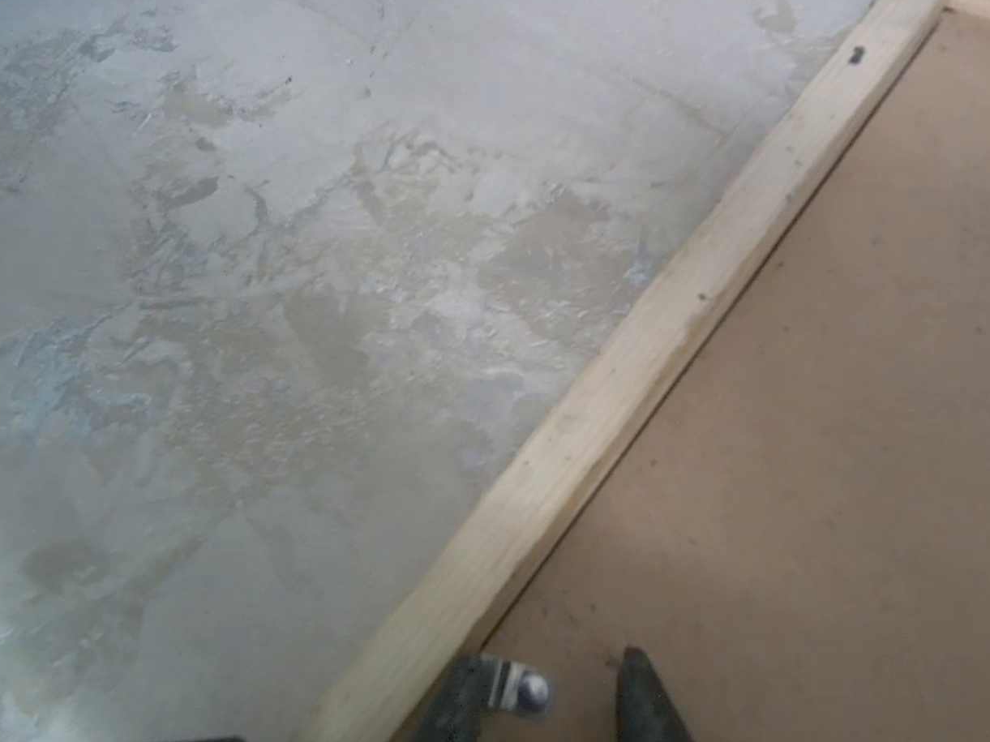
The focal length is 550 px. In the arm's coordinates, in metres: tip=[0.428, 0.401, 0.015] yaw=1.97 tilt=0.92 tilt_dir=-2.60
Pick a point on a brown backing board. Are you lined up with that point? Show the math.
Brown backing board: pixel (955, 537)
Spot straight below the gripper: (555, 688)
Error right in the picture ≈ 0.080 m
Error up in the picture ≈ 0.024 m
Picture right, in the arm's axes = (cos(yaw), sin(yaw)) = (cos(1.97), sin(1.97)) = (-0.389, 0.921)
Picture up, in the arm's axes = (-sin(yaw), cos(yaw)) = (-0.921, -0.389)
Move = error right * picture right + error up * picture up = 0.080 * (-0.389, 0.921) + 0.024 * (-0.921, -0.389) = (-0.053, 0.064) m
Goal = tip + move = (0.428, 0.401) + (-0.053, 0.064) = (0.375, 0.465) m
Length of the move = sqrt((-0.053)^2 + 0.064^2) = 0.083 m
Lined up (within 0.02 m)? 0.083 >= 0.02, so no
